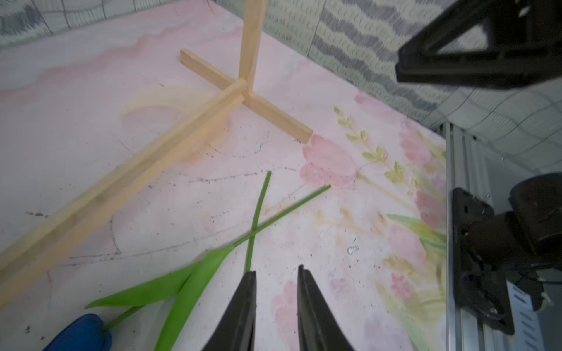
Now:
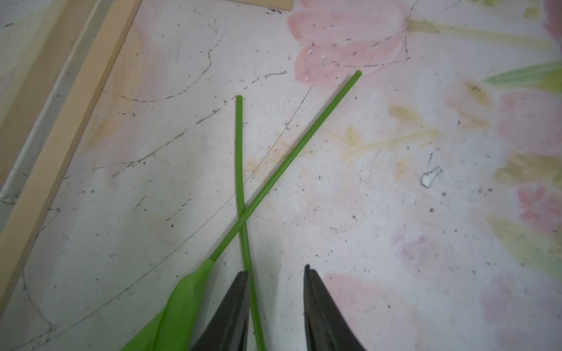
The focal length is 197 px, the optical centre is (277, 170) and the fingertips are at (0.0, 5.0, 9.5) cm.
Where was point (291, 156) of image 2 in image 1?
[287, 211]
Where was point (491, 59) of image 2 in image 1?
[390, 206]
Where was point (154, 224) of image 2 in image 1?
[203, 216]
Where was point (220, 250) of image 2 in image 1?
[236, 245]
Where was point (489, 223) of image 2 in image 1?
[376, 284]
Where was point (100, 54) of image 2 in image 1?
[211, 124]
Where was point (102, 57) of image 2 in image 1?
[211, 125]
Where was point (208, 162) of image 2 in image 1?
[244, 196]
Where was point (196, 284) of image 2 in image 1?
[219, 259]
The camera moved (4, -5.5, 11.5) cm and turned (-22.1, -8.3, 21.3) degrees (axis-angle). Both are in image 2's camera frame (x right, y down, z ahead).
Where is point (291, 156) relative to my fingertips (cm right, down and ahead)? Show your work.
Match in image 1: (287, 211)
Lens distortion: small, but non-square pixels can throw off triangulation
Depth by eye ≈ 14.1 cm
Right of the camera = (x − centre x) × depth / focal length = (291 − 277) × 14.1 / 197 = 1.0 cm
Down from the camera = (y − centre y) × depth / focal length = (156 − 170) × 14.1 / 197 = -1.0 cm
From the fingertips = (right, down, depth) − fingertips = (1.0, -1.0, 14.1) − (0.0, 5.0, 9.5) = (1.0, -6.0, 4.6) cm
Between the fingers? no
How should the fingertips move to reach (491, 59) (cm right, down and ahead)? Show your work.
Match in image 1: (390, 206)
Lens distortion: small
Without the rotation = (390, 206) rotated by (22.1, 8.3, -21.3) degrees = (430, 73)
Shift in x = 430 − 491 = -61 px
Pixels from centre = 430 − 277 = 153 px
Depth = (focal length × move right − pixels from centre × move ahead) / shift = (197 × 4 − 153 × 11.5) / (-61) = (788 − 1759.5) / (-61) = -971.5 / (-61) = 15.9 cm
Right of the camera ≈ 17.4 cm
Down from the camera ≈ -8.4 cm
From the fingertips = (right, down, depth) − fingertips = (17.4, -8.4, 15.9) − (0.0, 5.0, 9.5) = (17.4, -13.4, 6.4) cm
Between the fingers? no
